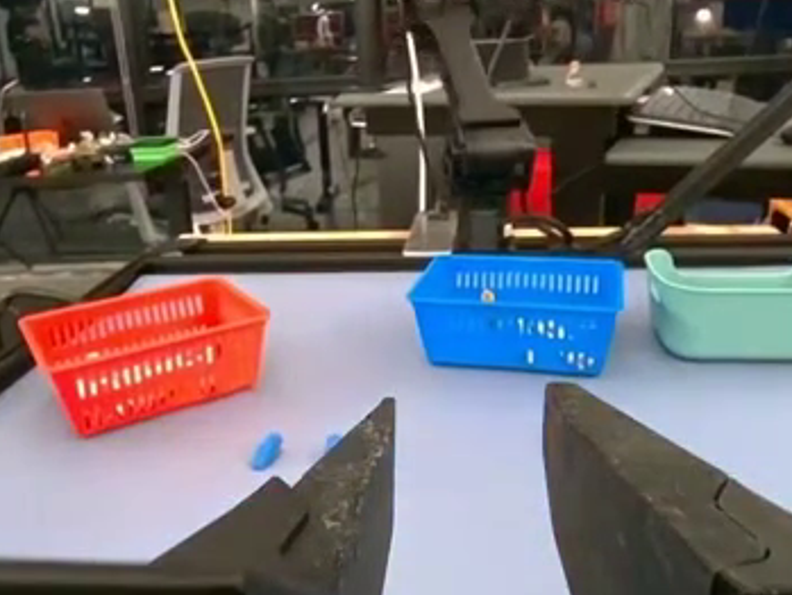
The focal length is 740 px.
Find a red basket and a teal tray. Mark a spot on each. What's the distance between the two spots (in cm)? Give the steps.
Red basket: pixel (144, 353), depth ≈ 47.6 cm
Teal tray: pixel (729, 314), depth ≈ 49.8 cm
Offset in the image plane ≈ 39.1 cm
Depth offset = 49.8 - 47.6 = 2.2 cm
Distance = sqrt(offset in the image plane^2 + depth offset^2) = sqrt(39.1^2 + 2.2^2) = 39.2 cm
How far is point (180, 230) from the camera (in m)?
2.407
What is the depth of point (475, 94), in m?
0.743
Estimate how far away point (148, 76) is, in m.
3.068
